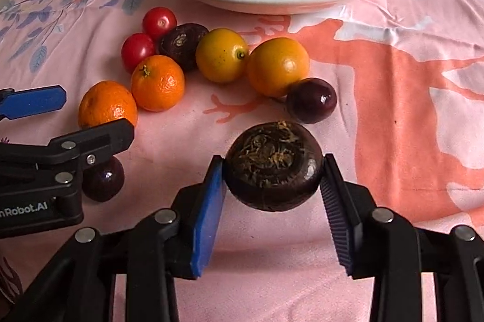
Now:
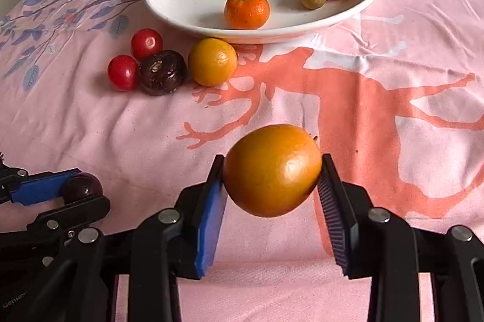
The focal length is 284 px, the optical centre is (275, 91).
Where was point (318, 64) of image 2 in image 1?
[348, 35]
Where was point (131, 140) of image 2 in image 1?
[152, 117]
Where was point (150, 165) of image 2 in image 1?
[175, 141]
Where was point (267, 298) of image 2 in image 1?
[314, 280]
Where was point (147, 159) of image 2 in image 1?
[172, 136]
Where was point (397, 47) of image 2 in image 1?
[423, 21]
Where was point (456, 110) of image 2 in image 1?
out of view
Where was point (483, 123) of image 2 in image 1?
out of view
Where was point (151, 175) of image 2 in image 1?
[177, 153]
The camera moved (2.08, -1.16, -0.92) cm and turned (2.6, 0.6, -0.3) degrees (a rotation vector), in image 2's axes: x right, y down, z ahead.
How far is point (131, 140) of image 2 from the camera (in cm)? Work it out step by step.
Same point in image 1: (152, 117)
Lens distortion: too large to triangulate
Depth by eye ~ 18.9 cm
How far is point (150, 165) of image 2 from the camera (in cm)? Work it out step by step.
Same point in image 1: (175, 141)
Lens distortion: too large to triangulate
Depth by eye ~ 17.6 cm
